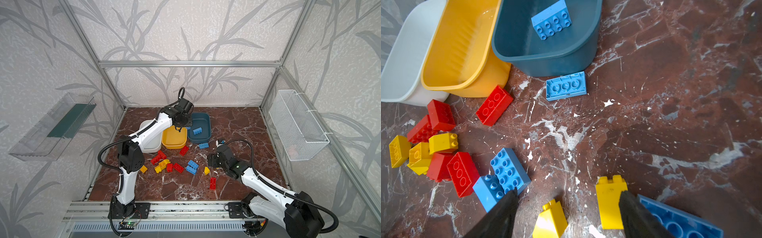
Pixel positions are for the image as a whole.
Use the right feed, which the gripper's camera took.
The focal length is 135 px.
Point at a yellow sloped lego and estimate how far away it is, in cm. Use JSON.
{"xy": [551, 220], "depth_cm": 15.1}
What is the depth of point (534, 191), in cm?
19.9
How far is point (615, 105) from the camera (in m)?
0.191
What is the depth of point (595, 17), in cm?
15.4
